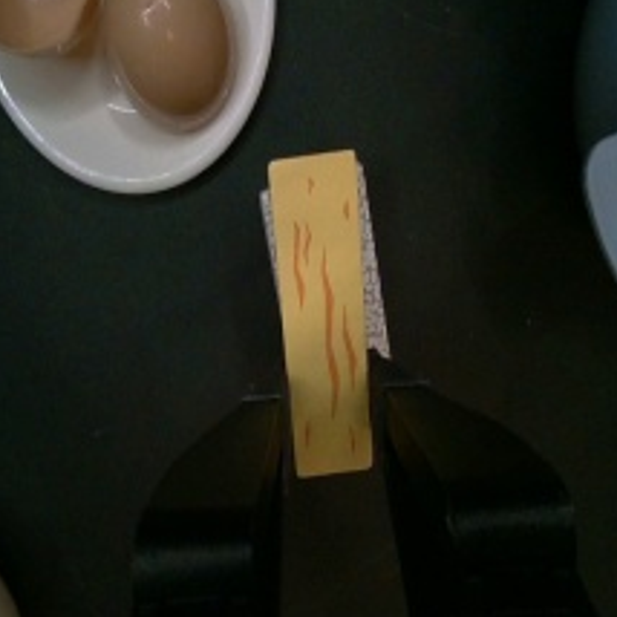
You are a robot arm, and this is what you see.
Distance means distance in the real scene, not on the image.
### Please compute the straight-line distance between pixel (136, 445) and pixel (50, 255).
69 millimetres.

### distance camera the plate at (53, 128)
171 millimetres.

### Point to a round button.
I'd need a view that shows the round button, and this one doesn't.

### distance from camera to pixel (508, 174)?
199 millimetres.

